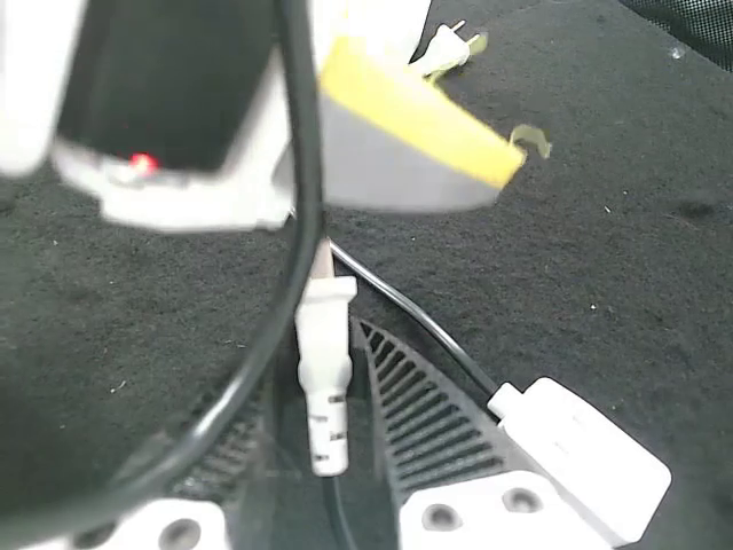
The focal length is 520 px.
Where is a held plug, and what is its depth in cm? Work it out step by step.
Position in the image: (323, 367)
Opposite edges: (299, 354), (350, 357)
Size in the image = √((350 - 299)² + (357 - 354)²) = 51 px
Actual size ≈ 1.1 cm
Depth = focal length × actual size / size in the image = 520 × 1.1 / 51 = 11.2 cm
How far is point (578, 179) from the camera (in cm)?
25.9
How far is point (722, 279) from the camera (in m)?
0.24
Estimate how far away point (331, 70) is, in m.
0.07
